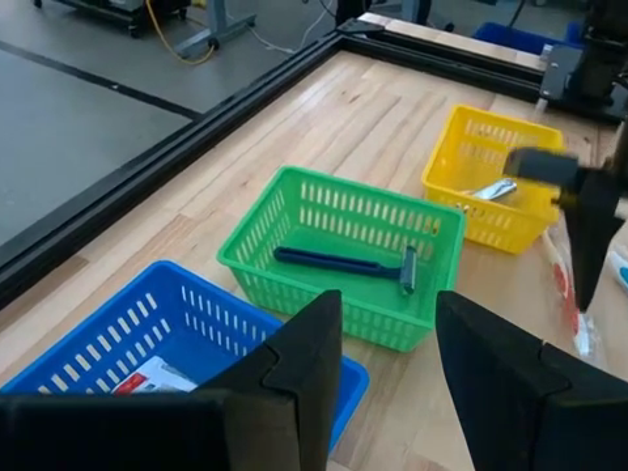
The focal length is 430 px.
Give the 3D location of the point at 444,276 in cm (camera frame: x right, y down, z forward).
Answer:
(9.0, 2.8, 28.6)

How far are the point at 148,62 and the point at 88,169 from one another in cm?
101.4

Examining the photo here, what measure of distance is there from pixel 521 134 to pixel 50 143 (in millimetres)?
2026

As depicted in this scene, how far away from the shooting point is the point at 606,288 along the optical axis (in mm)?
337

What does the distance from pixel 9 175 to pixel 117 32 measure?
145.9 cm

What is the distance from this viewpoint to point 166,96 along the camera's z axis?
2.244 m

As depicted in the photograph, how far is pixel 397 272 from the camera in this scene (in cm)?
33.4

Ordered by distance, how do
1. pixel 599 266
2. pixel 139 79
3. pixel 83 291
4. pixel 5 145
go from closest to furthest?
pixel 599 266 → pixel 83 291 → pixel 5 145 → pixel 139 79

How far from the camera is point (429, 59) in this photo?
1.996 feet

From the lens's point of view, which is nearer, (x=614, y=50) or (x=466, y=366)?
(x=466, y=366)

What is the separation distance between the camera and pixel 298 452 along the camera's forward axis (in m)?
0.063

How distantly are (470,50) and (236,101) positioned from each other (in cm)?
40.7

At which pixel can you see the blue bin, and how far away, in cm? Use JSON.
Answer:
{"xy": [128, 360], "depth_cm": 27.2}

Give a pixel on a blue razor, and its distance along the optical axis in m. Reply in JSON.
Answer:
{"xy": [338, 263], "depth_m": 0.338}

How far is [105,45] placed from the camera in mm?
2640

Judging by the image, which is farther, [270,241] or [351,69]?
[351,69]

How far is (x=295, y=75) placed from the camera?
567mm

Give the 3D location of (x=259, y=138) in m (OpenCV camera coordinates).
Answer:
(-0.059, -0.108, 0.480)

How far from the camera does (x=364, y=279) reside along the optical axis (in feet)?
1.107
